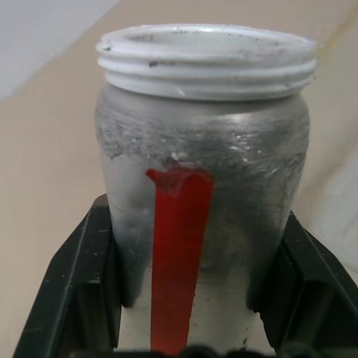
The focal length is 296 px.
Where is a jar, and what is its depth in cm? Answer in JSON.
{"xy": [202, 150], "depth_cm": 5.4}
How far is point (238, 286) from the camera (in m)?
0.065
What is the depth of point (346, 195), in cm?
17.0
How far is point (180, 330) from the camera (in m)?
0.070
